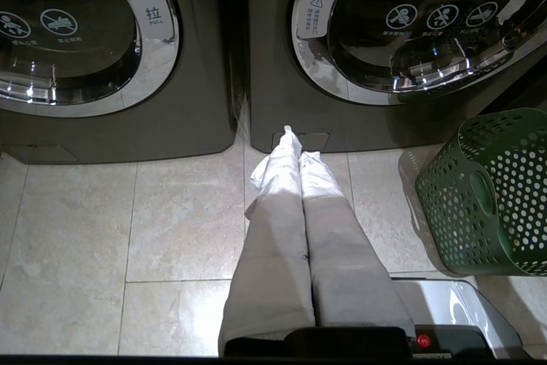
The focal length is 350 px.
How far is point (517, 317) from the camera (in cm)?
97.7
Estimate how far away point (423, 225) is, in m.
1.07
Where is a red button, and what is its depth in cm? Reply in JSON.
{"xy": [422, 339], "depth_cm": 71.3}
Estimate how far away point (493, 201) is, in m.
1.02
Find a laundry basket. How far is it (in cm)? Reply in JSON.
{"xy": [514, 208], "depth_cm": 99.6}
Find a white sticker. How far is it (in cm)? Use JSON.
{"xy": [316, 1], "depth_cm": 56.9}
